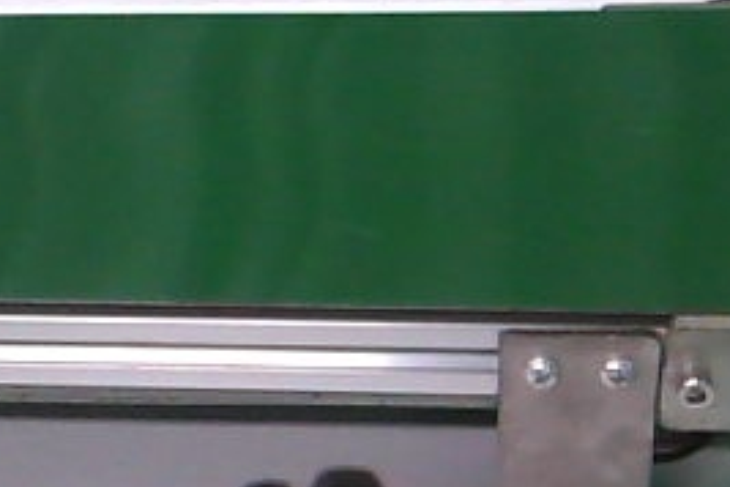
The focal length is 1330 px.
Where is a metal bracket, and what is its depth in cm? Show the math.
Pixel: (575, 389)
Endpoints: (501, 450), (652, 450)
Size in pixels = 652 − 501 = 151 px
True size ≈ 3.2 cm
Distance from the camera = focal length × true size ÷ size in pixels = 1330 × 3.2 ÷ 151 = 28.2 cm
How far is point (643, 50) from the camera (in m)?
0.38
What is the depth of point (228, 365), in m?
0.30
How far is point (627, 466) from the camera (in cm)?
29.6
